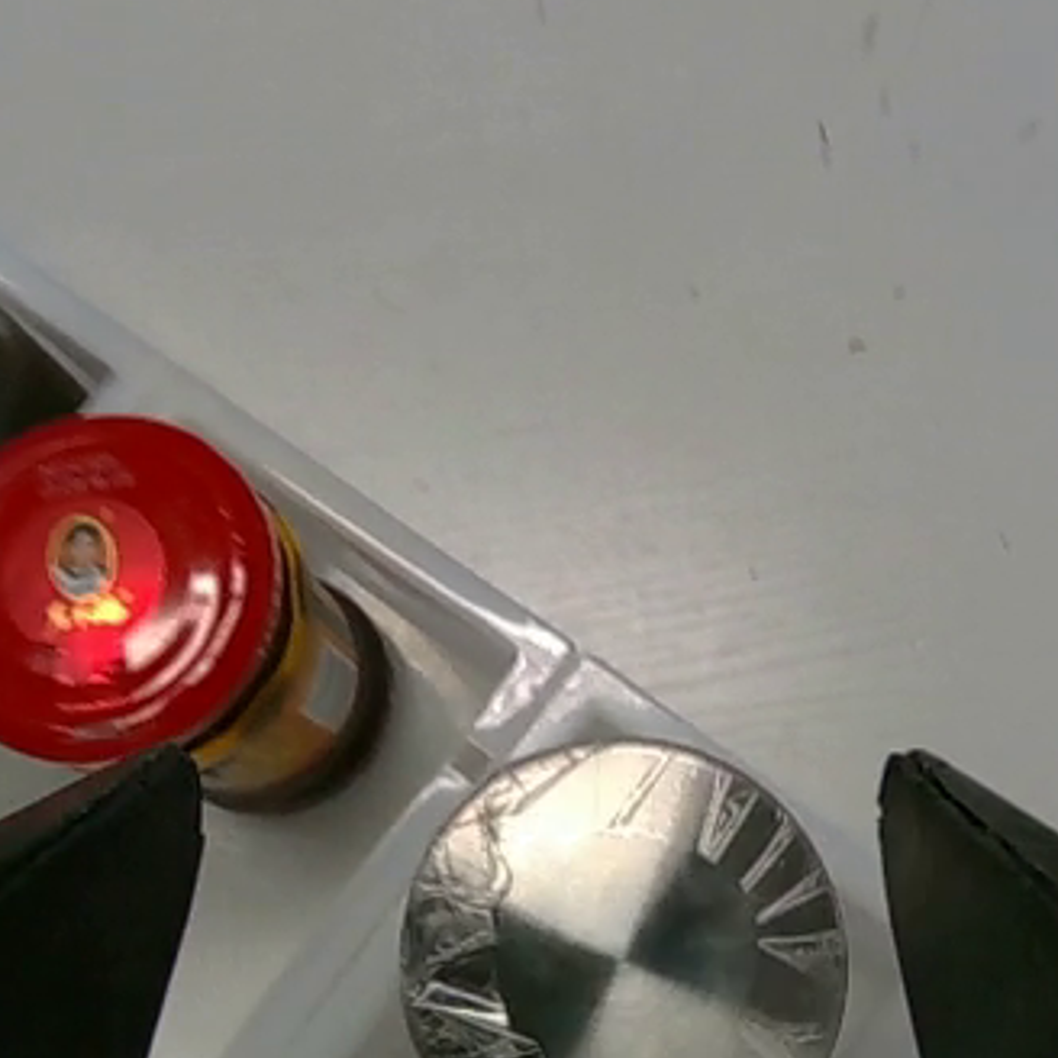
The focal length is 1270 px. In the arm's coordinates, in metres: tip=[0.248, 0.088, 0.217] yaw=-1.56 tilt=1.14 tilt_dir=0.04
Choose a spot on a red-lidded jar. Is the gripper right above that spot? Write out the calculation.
Red-lidded jar: at (120, 601)
Where the gripper would land: (570, 822)
Error right in the image ≈ -0.083 m
Error up in the image ≈ 0.041 m
Image right, in the arm's axes = (cos(yaw), sin(yaw)) = (cos(-1.56), sin(-1.56)) = (0.011, -1.000)
Image up, in the arm's axes = (-sin(yaw), cos(yaw)) = (1.000, 0.011)
Move = error right × image right + error up × image up = -0.083 × (0.011, -1.000) + 0.041 × (1.000, 0.011) = (0.040, 0.083) m
New position = tip + move = (0.248, 0.088) + (0.040, 0.083) = (0.288, 0.171) m
Distance to move = √(0.040² + 0.083²) = 0.092 m
Lined up (within 0.02 m)? 0.092 ≥ 0.02, so no
